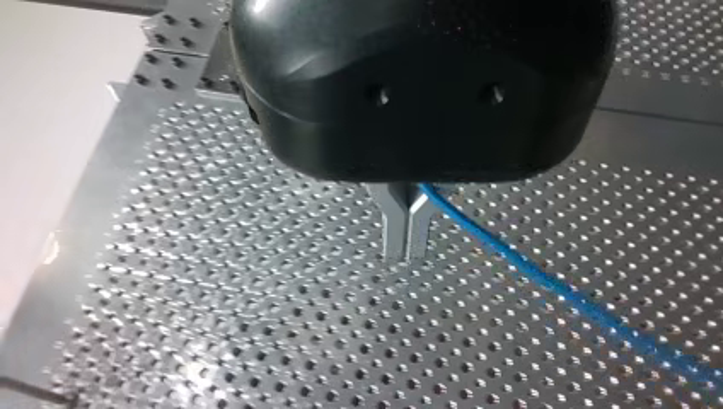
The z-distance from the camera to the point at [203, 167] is 0.49 m.
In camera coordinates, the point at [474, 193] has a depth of 0.48 m.
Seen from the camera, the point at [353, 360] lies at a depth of 0.41 m.
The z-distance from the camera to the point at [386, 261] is 0.44 m.
